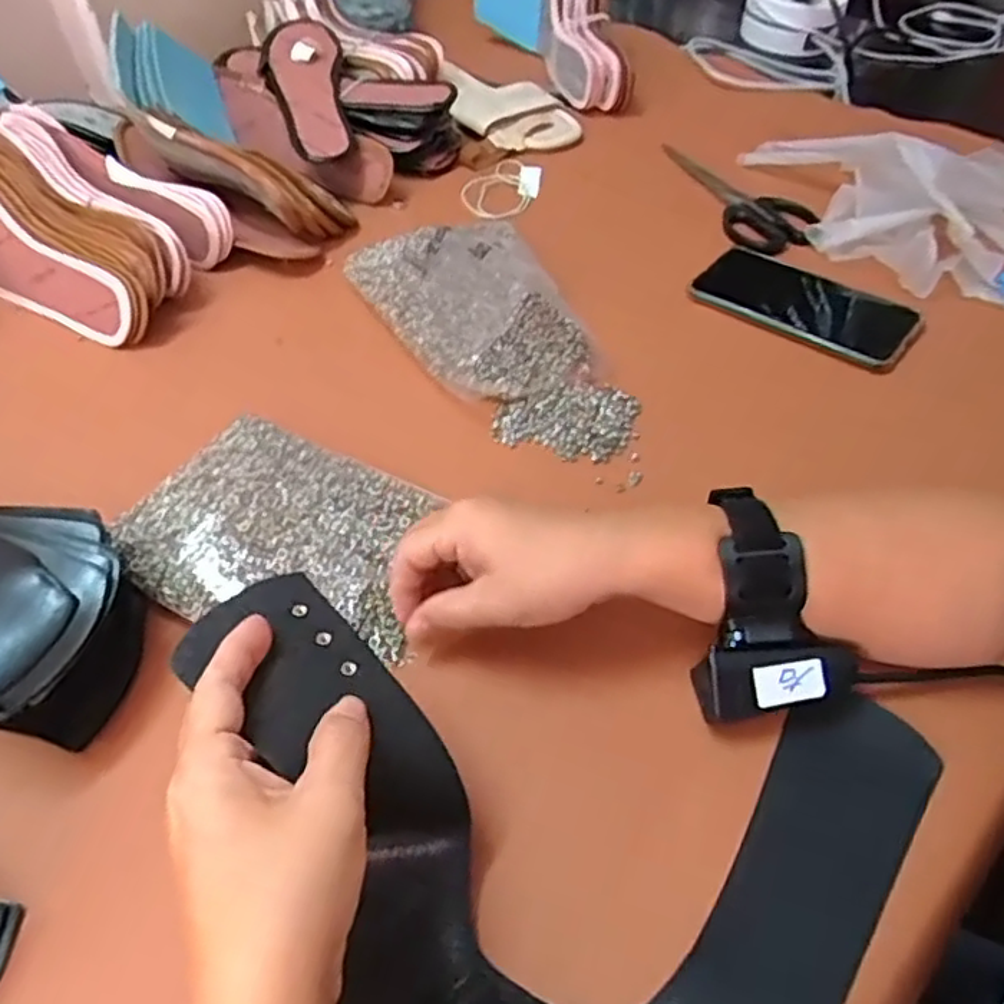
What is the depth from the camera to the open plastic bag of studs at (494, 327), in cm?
55.5
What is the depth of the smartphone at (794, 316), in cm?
59.0
